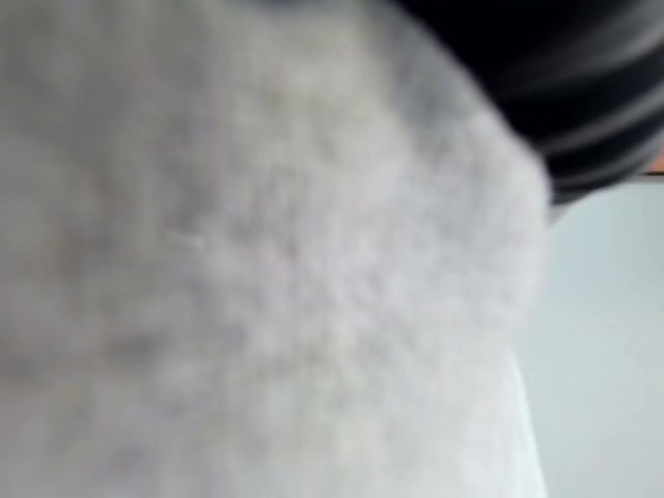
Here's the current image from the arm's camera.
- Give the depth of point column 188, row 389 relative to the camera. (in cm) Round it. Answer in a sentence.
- From the lens, point column 188, row 389 is about 6 centimetres away.
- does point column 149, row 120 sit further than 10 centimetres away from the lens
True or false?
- False.
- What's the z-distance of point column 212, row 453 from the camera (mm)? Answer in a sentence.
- The range from the camera to point column 212, row 453 is 59 millimetres.
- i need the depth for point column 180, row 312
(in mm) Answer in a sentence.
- Relative to the camera, point column 180, row 312 sits at a depth of 62 millimetres.
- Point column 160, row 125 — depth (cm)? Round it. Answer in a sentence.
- From the viewpoint of this photo, point column 160, row 125 is 6 centimetres away.
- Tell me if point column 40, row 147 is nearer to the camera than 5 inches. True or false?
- True.
